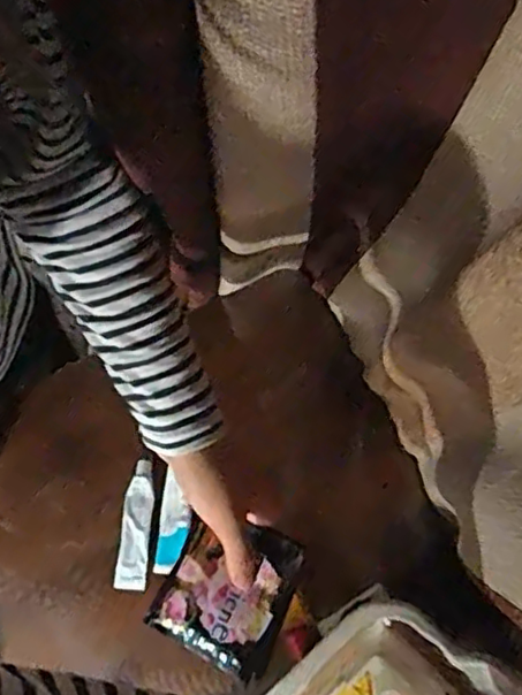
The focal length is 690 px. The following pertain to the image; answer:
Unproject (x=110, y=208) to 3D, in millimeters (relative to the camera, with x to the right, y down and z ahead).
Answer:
(-90, -83, 415)

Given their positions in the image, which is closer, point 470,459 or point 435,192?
point 435,192

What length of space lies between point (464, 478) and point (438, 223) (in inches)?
6.71

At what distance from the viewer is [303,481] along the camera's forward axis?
0.722 metres

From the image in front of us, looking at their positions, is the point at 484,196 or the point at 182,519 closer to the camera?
the point at 484,196

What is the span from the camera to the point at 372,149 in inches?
16.41

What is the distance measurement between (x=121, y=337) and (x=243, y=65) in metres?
0.240

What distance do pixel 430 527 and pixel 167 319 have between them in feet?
1.192

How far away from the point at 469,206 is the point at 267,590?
0.280 m

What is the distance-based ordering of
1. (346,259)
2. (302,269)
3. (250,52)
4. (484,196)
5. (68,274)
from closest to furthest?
(250,52) → (484,196) → (68,274) → (346,259) → (302,269)

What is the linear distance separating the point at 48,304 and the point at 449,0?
0.486 metres

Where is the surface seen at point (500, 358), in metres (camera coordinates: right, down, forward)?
(0.117, 0.005, 0.338)

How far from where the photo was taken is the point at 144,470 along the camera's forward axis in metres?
0.601

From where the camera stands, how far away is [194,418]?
45.0 cm

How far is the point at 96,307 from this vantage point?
43.6 centimetres

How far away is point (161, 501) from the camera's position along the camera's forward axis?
0.598m

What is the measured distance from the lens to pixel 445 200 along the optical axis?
0.403 m

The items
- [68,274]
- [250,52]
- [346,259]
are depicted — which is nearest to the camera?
[250,52]

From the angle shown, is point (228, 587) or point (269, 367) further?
point (269, 367)

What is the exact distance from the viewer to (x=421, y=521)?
667mm

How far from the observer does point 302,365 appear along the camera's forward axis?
0.710 meters

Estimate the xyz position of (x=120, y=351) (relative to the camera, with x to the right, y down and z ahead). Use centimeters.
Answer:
(-8.8, 0.2, 44.3)

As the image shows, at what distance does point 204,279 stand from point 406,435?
220mm
